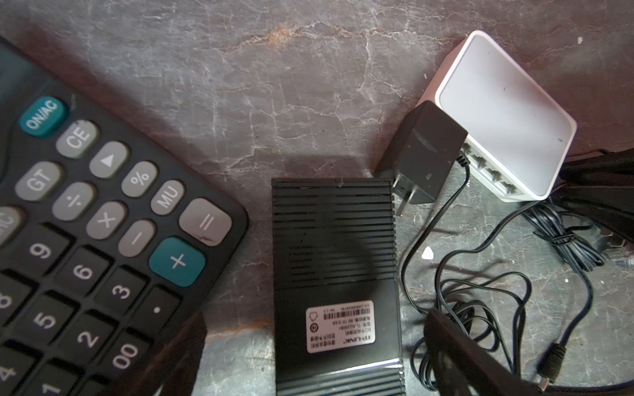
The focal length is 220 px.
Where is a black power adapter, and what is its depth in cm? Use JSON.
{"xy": [425, 154], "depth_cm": 13.1}
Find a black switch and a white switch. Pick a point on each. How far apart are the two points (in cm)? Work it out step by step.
Black switch: pixel (336, 274), depth ≈ 11.4 cm
White switch: pixel (508, 116), depth ≈ 15.0 cm
Gap in the image plane ≈ 14.8 cm
Depth gap = 15.0 − 11.4 = 3.6 cm
Straight-line distance = √(gap in the image plane² + depth gap²) = √(14.8² + 3.6²) = 15.2 cm
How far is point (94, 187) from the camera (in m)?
0.099
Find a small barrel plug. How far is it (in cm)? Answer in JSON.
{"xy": [549, 363], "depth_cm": 16.3}
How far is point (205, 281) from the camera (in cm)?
11.3
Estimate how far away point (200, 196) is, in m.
0.113
